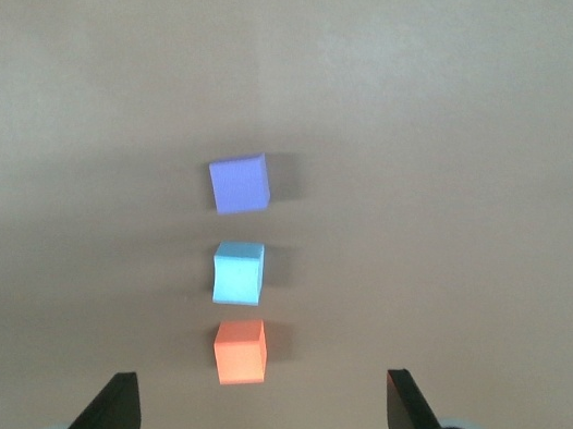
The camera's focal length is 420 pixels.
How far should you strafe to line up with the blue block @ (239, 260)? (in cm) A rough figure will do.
Left 5 cm.

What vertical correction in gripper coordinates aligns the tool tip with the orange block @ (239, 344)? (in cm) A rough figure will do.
Down 15 cm.

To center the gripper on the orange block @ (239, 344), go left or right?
Left.

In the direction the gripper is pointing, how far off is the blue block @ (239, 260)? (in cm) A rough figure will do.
About 36 cm.

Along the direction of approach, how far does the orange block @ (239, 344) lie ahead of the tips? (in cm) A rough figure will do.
About 39 cm.

